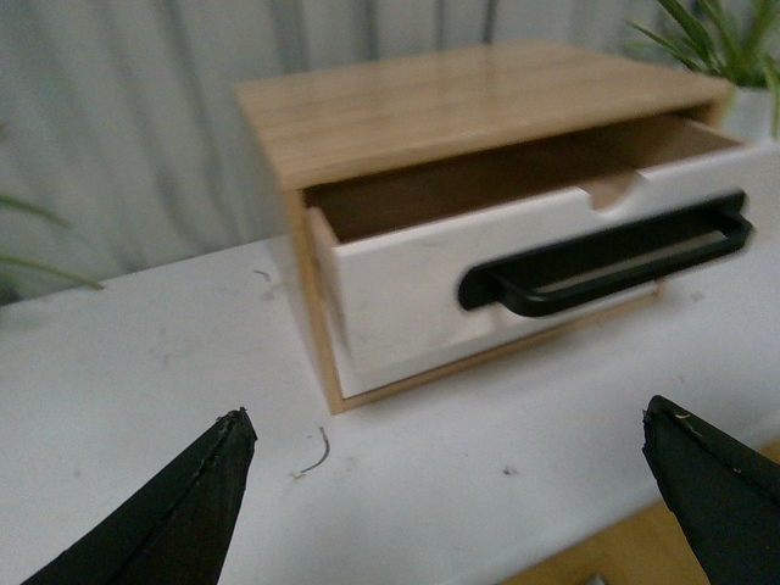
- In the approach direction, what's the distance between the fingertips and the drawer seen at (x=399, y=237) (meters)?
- approximately 0.134 meters
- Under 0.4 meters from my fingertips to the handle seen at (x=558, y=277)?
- yes
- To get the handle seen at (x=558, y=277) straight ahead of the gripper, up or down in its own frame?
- down
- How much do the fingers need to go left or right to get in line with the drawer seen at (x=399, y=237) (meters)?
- left: 0.004 meters
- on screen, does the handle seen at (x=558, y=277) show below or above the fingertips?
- above
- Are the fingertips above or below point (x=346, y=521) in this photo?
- above
